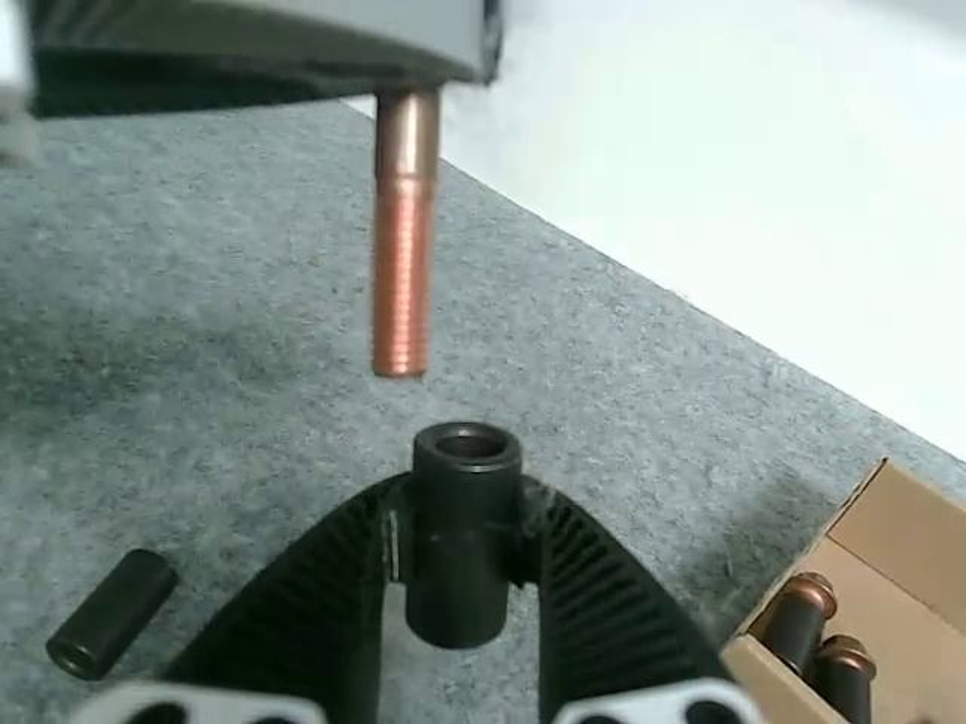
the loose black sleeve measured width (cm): 1.8
